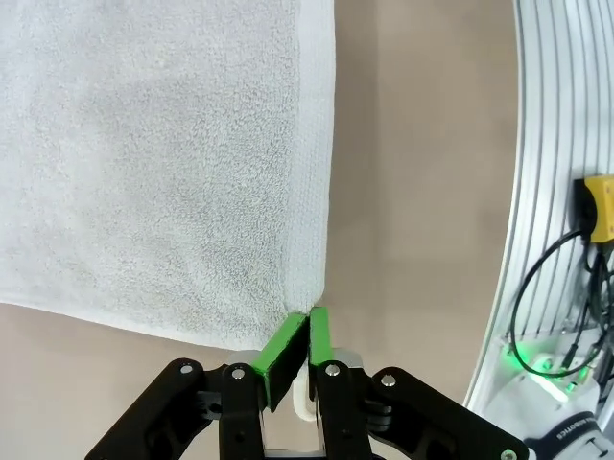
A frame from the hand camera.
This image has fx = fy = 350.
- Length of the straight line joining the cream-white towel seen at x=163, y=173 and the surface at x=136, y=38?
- ~8.3 cm.
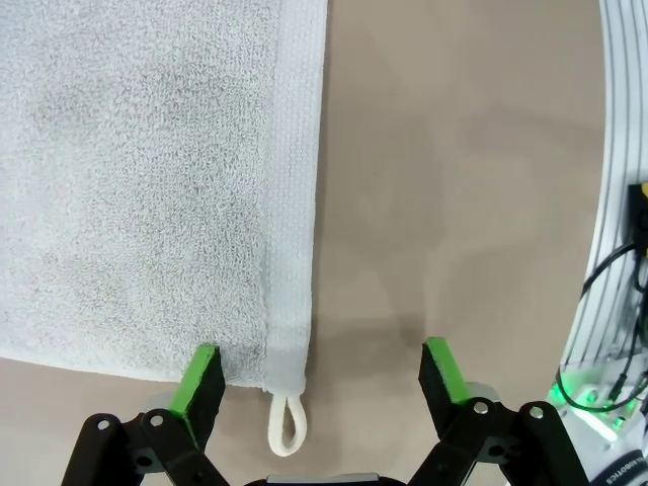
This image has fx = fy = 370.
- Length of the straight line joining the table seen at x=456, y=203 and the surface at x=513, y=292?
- ~5.4 cm.
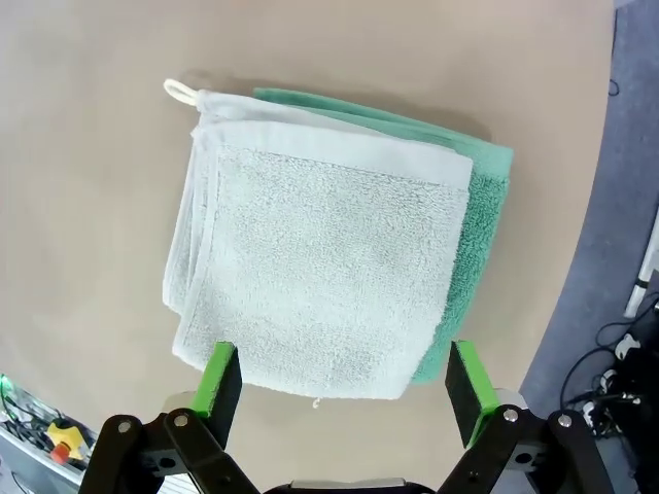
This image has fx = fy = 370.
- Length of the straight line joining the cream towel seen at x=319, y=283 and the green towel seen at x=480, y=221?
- ~10.4 cm.
